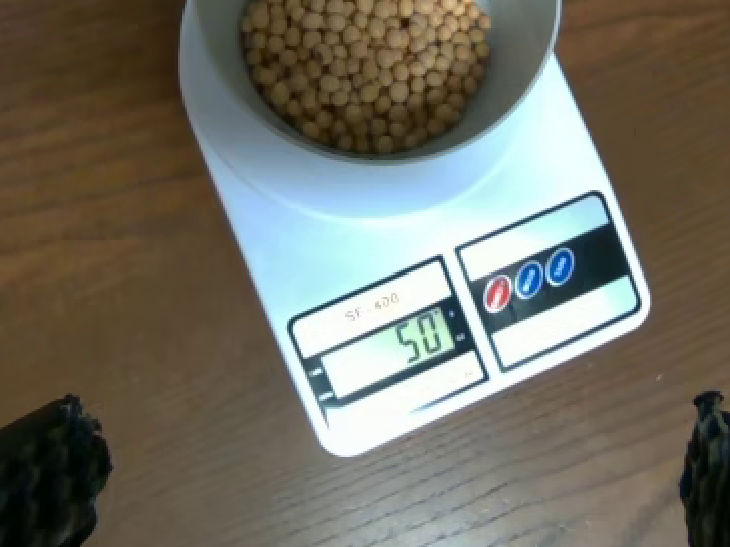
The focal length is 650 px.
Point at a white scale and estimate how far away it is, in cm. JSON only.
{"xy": [446, 265], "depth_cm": 26.5}
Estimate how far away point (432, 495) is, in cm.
27.5
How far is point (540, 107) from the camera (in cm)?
27.5
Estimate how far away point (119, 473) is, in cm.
26.2
